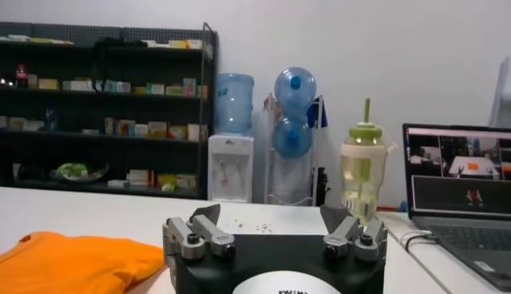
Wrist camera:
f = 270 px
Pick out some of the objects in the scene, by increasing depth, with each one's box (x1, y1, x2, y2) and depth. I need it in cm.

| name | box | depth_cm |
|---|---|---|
| orange cloth | [0, 232, 164, 294] | 40.7 |
| green plastic water bottle | [341, 98, 387, 224] | 59.4 |
| black laptop | [403, 124, 511, 292] | 66.4 |
| blue water jug | [275, 67, 316, 114] | 158.1 |
| blue water jug | [272, 117, 312, 158] | 161.9 |
| white water dispenser | [208, 135, 254, 203] | 172.6 |
| blue water jug | [215, 74, 254, 135] | 175.2 |
| red soda bottle | [15, 64, 28, 89] | 184.9 |
| black shelf | [13, 180, 202, 200] | 189.7 |
| black shelf | [0, 42, 212, 62] | 192.8 |
| white bottle rack | [264, 94, 323, 206] | 209.8 |
| black shelf | [0, 88, 201, 103] | 210.6 |

